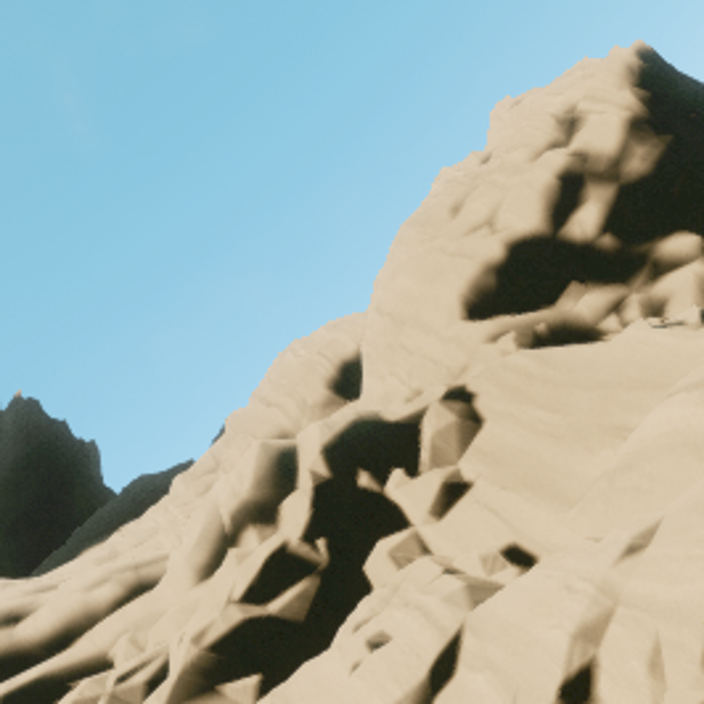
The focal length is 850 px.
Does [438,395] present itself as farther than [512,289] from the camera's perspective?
No

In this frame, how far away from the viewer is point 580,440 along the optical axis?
17.4m

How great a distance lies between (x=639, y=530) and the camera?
12.8m

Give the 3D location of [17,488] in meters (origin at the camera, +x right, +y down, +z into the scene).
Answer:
(-24.83, 10.04, 60.23)

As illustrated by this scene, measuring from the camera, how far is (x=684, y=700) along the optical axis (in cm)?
1061

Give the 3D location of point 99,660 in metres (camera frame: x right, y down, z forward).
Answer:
(-6.41, 7.67, 20.98)

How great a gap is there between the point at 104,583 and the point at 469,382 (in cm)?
1164

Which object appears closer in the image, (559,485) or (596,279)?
(559,485)

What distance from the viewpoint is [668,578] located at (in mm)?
11432

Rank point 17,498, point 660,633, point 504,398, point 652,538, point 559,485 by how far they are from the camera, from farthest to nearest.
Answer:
point 17,498 → point 504,398 → point 559,485 → point 652,538 → point 660,633

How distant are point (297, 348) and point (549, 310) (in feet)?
58.8

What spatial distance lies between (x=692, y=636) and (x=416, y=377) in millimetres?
12770

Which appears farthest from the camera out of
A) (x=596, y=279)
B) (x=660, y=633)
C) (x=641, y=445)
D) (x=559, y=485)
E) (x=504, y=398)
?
(x=596, y=279)

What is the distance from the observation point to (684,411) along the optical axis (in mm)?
14144

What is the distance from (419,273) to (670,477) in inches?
498

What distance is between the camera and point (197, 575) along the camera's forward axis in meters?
21.5

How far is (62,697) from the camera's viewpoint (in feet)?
64.6

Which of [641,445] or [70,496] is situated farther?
[70,496]

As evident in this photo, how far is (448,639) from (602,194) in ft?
50.1

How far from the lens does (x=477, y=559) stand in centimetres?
1681

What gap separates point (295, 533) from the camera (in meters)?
20.2

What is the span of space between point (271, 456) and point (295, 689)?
625 centimetres

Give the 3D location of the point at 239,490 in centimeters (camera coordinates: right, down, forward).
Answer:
(-292, 344, 2117)
